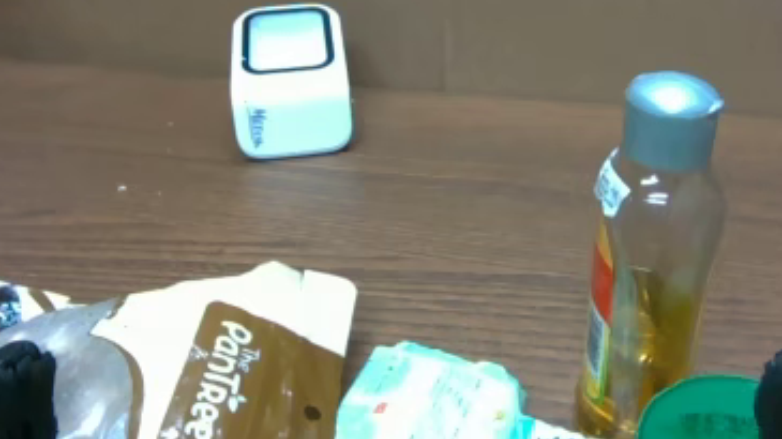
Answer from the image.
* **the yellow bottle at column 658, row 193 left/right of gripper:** right
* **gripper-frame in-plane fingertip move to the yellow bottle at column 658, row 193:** right: 7.9 centimeters, down: 4.9 centimeters
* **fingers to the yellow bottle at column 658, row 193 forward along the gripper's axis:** 13.7 centimeters
